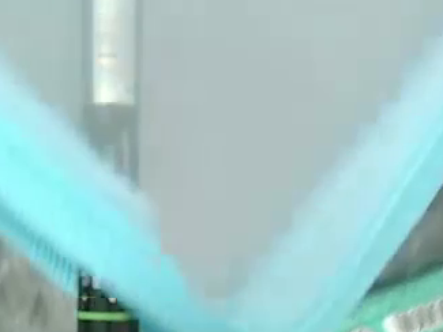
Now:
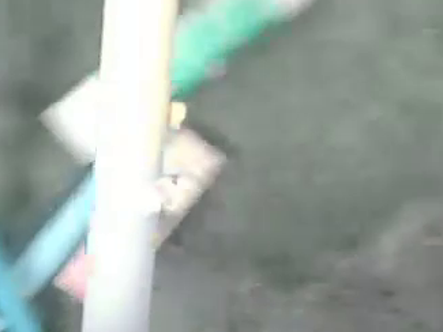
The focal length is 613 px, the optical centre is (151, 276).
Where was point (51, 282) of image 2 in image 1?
out of view
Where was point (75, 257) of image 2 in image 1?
out of view
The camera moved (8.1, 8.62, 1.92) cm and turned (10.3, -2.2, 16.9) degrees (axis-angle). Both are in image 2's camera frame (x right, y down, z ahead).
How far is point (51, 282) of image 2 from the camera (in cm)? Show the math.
Match in image 1: out of view, so can't triangulate
Estimated depth: about 20.3 cm
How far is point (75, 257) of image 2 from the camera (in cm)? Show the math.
Match in image 1: out of view, so can't triangulate
Estimated depth: about 19.7 cm
